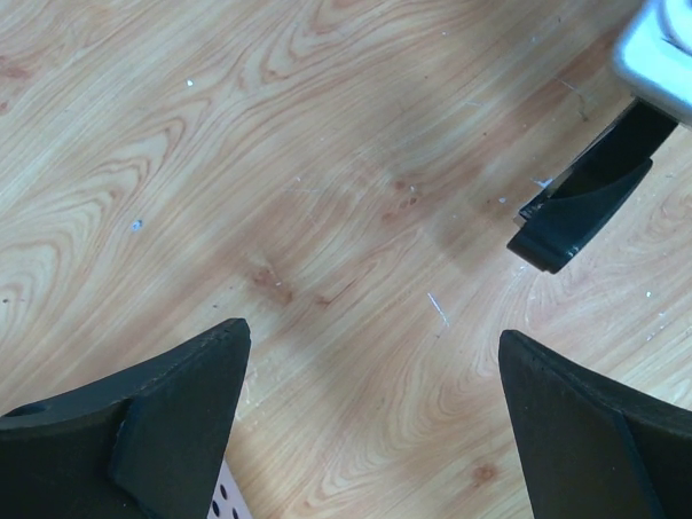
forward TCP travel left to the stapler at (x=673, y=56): 28mm
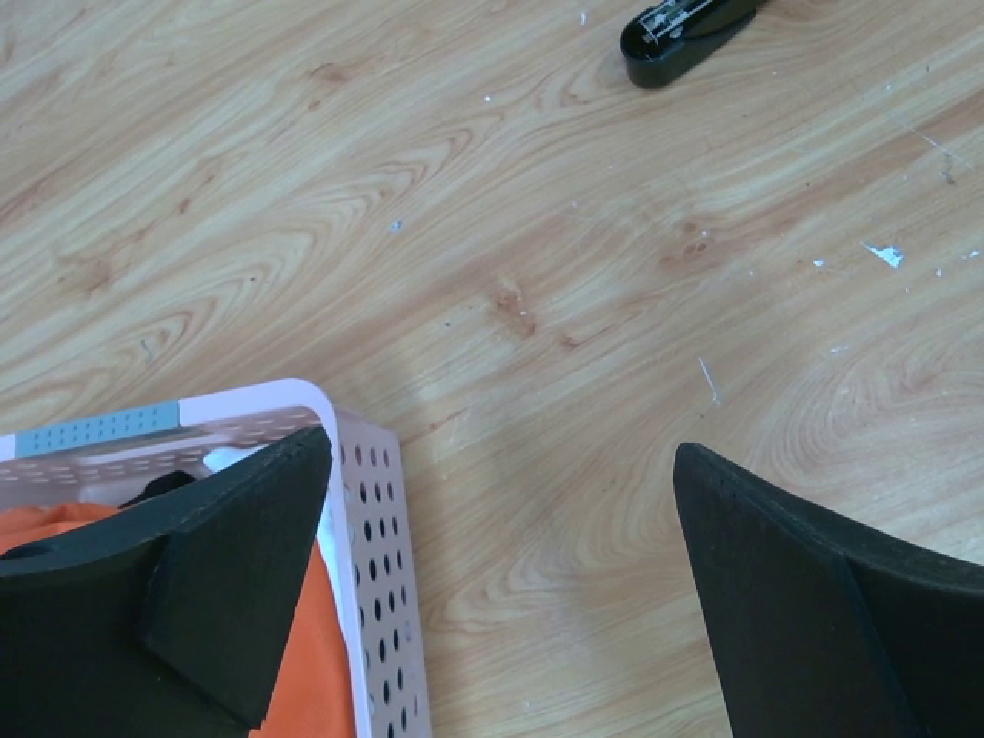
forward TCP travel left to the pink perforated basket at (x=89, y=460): 55mm
